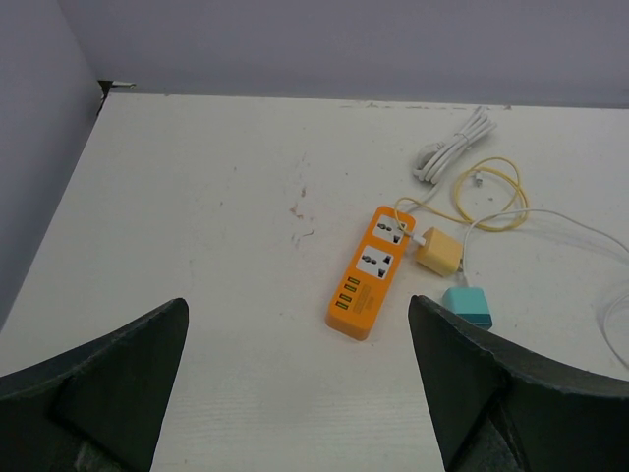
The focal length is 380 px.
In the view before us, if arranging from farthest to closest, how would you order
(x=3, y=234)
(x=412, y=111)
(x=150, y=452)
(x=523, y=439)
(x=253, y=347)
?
(x=412, y=111)
(x=3, y=234)
(x=253, y=347)
(x=150, y=452)
(x=523, y=439)

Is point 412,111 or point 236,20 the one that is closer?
point 236,20

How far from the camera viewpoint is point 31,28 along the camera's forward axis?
484 mm

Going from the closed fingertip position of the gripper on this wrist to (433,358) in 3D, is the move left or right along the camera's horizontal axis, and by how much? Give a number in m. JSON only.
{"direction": "right", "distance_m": 0.044}

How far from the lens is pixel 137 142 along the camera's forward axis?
0.548m

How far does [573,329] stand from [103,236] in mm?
552

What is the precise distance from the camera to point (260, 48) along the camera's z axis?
0.596 meters

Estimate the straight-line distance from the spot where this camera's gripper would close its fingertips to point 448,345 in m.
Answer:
0.061

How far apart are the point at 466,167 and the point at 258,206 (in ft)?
0.990

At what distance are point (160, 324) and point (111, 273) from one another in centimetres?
36.0

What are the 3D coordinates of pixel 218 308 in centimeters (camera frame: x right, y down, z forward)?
(-11.0, 7.4, 41.3)

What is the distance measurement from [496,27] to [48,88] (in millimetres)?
650

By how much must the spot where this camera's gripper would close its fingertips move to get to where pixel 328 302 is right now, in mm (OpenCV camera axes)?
(17, 45, 275)

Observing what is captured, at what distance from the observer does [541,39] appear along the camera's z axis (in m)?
0.590

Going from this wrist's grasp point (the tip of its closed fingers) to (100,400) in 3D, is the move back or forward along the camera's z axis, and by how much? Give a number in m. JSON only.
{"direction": "back", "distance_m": 0.062}

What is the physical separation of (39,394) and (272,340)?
0.337m

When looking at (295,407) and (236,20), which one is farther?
(236,20)

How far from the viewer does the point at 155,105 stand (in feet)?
1.951

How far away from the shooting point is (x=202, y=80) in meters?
0.638

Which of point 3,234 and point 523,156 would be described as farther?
point 523,156

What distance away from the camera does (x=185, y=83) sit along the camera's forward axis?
2.107 ft

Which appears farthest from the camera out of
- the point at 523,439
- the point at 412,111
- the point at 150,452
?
the point at 412,111

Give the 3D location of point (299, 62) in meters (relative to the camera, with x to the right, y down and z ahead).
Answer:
(-0.035, -0.285, 0.615)

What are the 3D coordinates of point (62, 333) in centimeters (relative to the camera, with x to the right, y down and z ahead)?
(-26.5, 9.7, 38.9)

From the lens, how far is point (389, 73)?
63.4 centimetres

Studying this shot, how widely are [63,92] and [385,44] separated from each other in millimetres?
484

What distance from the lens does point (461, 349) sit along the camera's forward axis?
0.319ft
